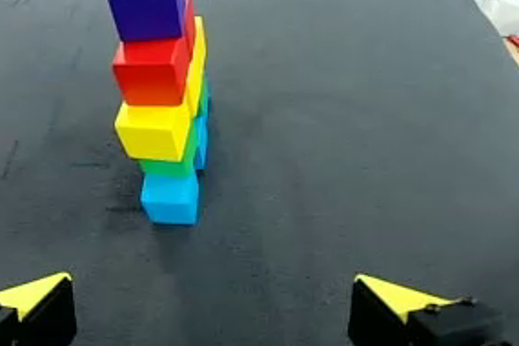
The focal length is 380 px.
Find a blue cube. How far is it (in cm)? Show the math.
Location: (166, 195)
Edges: (141, 199), (197, 199)
Span in pixels = 197 − 141 = 56 px
Physical span ≈ 3.5 cm
Distance from the camera = focal length × physical span / span in pixels = 380 × 3.5 / 56 = 23.8 cm
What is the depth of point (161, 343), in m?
0.20
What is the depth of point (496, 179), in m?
0.24
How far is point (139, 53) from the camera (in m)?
0.18
